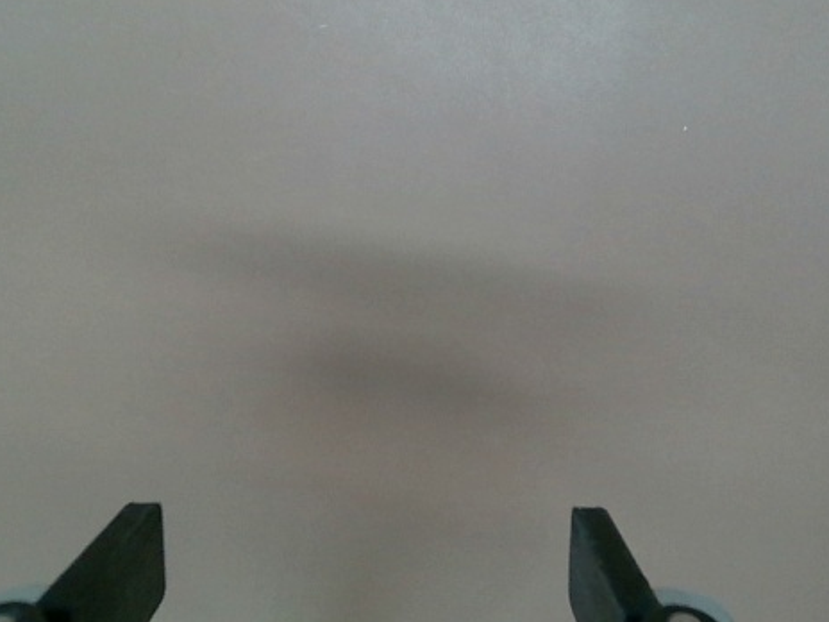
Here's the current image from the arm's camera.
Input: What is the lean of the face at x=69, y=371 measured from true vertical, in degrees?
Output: 90 deg.
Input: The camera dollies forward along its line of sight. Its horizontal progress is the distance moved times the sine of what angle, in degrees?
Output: 16 deg.
